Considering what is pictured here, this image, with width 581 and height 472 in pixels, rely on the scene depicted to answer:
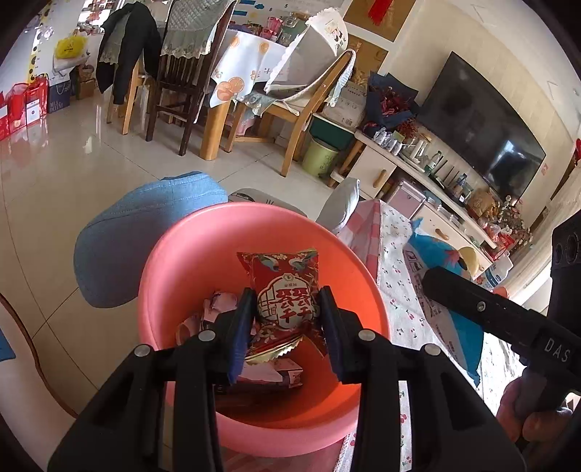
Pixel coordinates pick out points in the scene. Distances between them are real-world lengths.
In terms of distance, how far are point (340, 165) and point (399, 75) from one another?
0.866 metres

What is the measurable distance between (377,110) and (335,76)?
0.392m

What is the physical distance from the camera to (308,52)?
889mm

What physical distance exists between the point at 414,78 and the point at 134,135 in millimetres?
1995

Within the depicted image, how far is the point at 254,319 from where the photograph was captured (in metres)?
0.105

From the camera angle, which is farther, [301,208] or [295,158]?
[295,158]

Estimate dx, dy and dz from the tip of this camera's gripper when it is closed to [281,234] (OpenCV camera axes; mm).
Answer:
(-5, -37, 115)

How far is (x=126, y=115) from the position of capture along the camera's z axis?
3.309 ft

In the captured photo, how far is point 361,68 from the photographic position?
1.201 m

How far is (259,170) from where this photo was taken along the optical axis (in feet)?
4.403

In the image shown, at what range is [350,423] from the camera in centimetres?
10.1

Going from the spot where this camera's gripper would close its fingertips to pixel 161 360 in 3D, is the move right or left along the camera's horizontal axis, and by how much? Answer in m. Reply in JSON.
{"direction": "left", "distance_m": 0.047}

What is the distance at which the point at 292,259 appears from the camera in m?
0.125

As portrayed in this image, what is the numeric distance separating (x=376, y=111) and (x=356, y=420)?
150.9cm

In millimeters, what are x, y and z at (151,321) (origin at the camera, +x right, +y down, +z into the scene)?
(-86, 54, 116)

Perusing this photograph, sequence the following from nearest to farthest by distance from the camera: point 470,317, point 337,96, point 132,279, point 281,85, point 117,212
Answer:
point 470,317 < point 117,212 < point 132,279 < point 281,85 < point 337,96

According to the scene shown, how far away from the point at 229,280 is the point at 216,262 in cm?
4.6

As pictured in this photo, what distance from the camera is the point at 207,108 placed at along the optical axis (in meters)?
1.060

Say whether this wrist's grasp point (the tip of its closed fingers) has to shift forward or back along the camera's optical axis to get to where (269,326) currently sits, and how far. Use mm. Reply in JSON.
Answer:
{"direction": "back", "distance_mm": 31}

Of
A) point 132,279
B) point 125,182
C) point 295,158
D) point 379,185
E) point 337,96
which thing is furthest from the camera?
point 295,158

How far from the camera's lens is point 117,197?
2.570 feet

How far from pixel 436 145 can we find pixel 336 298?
5.495 ft

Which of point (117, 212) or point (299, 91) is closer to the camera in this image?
point (117, 212)

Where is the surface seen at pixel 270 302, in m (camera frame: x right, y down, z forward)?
(-0.008, 0.032, 0.104)

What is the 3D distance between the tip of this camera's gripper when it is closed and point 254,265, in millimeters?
28

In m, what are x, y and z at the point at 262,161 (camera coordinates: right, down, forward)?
(-0.164, -0.507, 1.435)

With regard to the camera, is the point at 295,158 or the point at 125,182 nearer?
the point at 125,182
